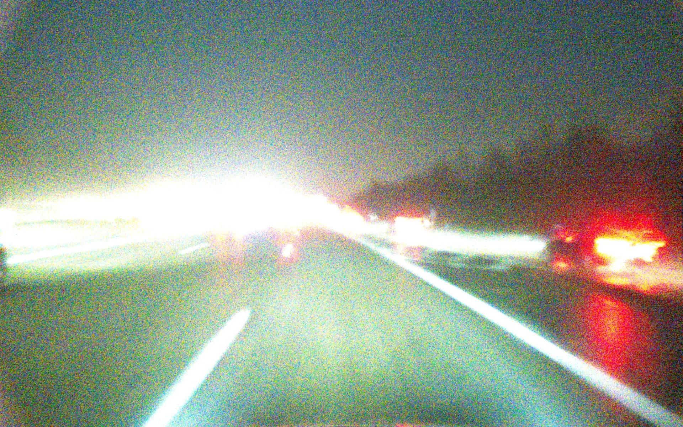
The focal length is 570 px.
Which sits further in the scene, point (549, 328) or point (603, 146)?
point (603, 146)

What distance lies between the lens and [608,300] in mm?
10381

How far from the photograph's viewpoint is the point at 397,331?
746 cm

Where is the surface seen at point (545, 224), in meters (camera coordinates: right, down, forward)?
(14.37, 1.01, 41.53)

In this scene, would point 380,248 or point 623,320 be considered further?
point 380,248

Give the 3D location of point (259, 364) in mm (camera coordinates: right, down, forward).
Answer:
(-903, 1525, 5930)

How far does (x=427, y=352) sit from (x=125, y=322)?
4261 millimetres

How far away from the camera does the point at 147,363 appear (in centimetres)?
589

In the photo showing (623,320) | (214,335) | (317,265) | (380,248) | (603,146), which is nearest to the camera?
(214,335)

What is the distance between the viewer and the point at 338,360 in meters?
6.10

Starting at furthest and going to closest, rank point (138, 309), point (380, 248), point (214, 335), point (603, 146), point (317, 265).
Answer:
point (603, 146), point (380, 248), point (317, 265), point (138, 309), point (214, 335)

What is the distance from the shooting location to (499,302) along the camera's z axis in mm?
9408

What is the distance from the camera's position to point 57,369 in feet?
18.4

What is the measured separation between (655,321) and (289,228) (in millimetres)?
46277

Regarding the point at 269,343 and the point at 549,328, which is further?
the point at 549,328

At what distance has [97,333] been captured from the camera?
23.8 feet

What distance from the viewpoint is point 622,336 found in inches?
286

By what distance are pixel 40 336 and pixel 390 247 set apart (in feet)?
61.9

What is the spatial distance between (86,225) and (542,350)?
923 inches

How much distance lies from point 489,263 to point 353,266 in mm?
4688

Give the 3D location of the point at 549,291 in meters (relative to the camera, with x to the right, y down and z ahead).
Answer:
(4.10, 1.57, 11.62)

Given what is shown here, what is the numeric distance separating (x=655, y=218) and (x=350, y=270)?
92.5 feet

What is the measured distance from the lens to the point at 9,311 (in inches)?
344
